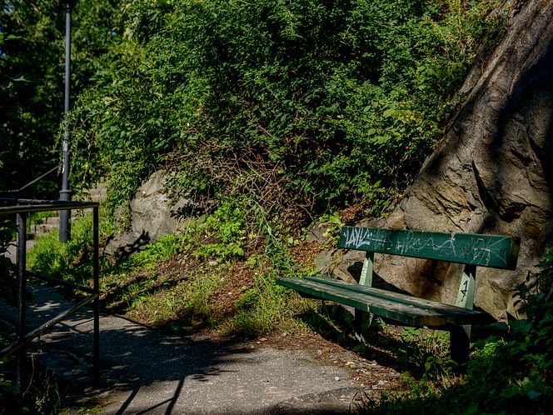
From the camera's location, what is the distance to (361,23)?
7.47m

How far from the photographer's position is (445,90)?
20.8 feet

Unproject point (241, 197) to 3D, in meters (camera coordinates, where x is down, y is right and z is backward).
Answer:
(-0.14, -0.50, -7.86)

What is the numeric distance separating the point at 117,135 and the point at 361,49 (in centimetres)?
428

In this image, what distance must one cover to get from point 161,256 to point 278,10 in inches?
159

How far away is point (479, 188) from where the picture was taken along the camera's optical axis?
4.86 metres

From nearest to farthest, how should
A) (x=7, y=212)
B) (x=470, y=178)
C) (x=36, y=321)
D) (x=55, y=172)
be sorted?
(x=7, y=212)
(x=470, y=178)
(x=36, y=321)
(x=55, y=172)

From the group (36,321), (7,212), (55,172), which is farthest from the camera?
(55,172)

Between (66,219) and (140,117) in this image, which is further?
(66,219)

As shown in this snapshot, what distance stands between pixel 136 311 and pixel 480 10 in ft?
18.7

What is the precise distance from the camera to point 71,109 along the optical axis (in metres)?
13.9

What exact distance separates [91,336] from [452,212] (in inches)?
150

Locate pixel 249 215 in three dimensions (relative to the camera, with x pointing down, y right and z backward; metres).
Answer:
(0.11, -0.39, -7.89)

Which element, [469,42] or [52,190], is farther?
[52,190]

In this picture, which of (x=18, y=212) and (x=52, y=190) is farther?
(x=52, y=190)

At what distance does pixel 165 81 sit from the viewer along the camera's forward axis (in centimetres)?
887

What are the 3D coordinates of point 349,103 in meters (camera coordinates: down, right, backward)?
(-1.32, 0.93, -6.90)

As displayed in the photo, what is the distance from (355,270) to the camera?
5.74 metres

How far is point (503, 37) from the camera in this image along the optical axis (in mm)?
5882

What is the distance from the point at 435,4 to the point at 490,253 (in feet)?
19.3

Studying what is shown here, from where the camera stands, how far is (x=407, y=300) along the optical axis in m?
4.02

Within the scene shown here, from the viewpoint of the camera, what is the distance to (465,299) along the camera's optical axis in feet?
12.4

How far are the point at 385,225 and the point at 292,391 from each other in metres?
2.46
